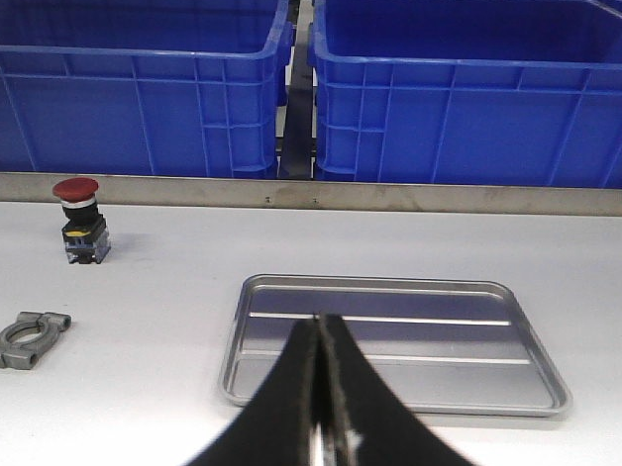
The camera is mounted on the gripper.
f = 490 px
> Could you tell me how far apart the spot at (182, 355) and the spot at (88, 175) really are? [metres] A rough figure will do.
0.31 metres
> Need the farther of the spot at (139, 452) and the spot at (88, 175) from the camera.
the spot at (88, 175)
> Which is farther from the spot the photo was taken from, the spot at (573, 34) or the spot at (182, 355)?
the spot at (573, 34)
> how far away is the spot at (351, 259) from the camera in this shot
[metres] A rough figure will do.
0.49 metres
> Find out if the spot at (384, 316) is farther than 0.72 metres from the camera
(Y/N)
N
